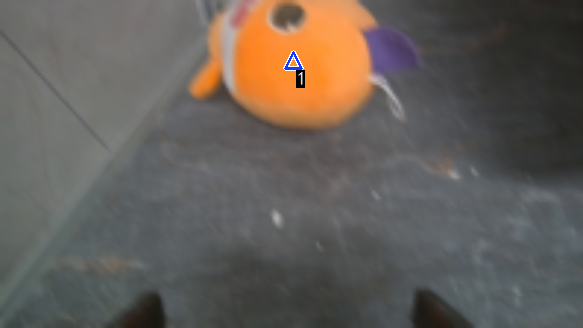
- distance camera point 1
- 15.3 centimeters.
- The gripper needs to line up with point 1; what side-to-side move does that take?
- 0.4 centimeters right.
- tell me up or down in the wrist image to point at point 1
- Up.
